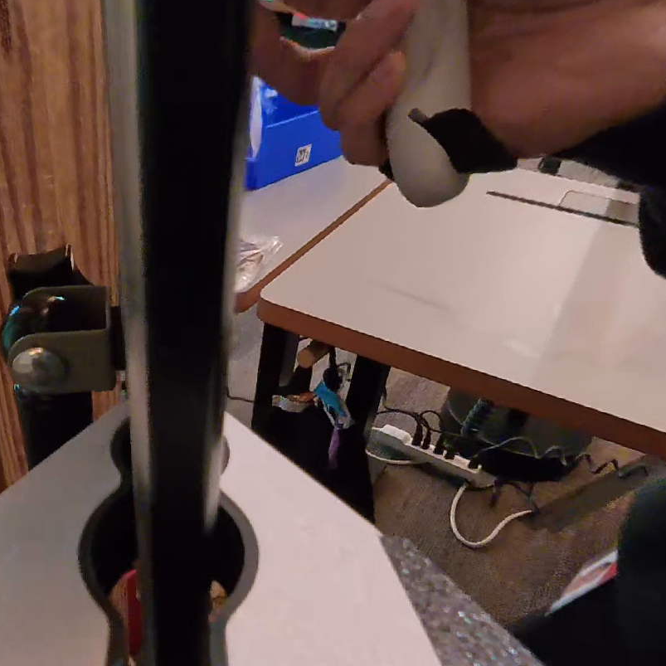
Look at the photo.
What's the depth to the spot at pixel x=85, y=369?
About 0.119 meters.
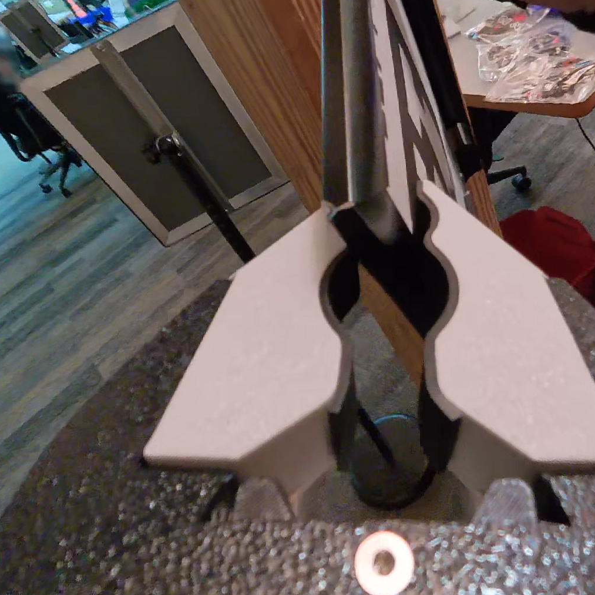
What's the depth to the spot at pixel x=533, y=494?
About 0.061 meters.
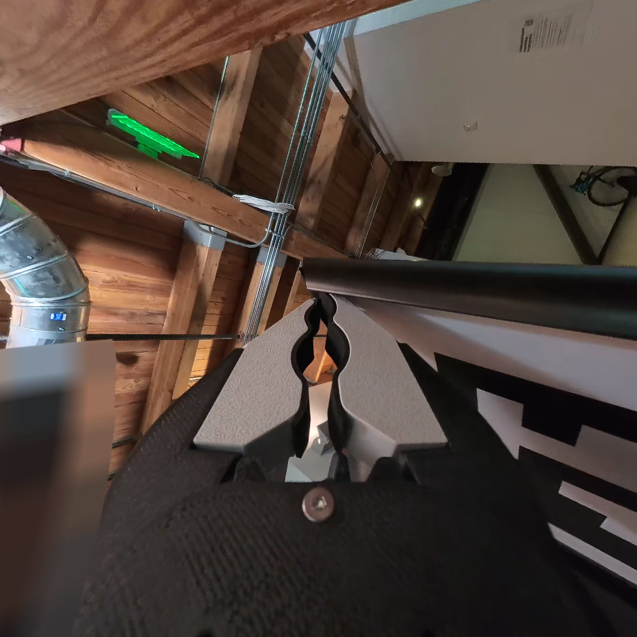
What's the depth to the spot at pixel x=600, y=85?
About 2.015 meters.
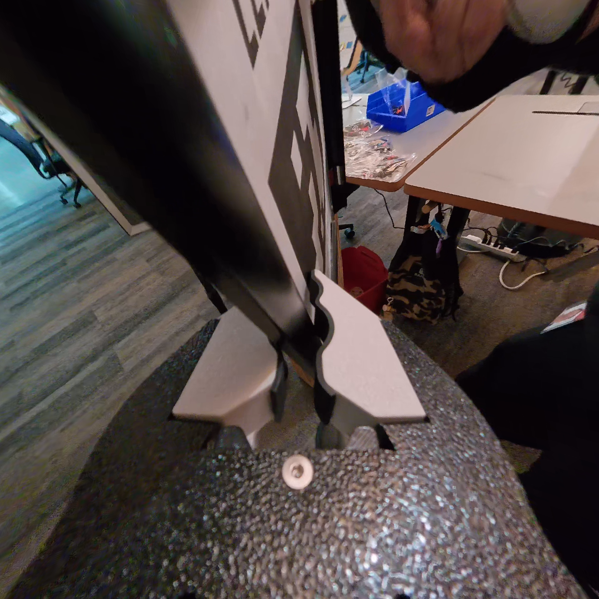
What's the depth to the spot at pixel x=464, y=196?
About 0.670 meters.
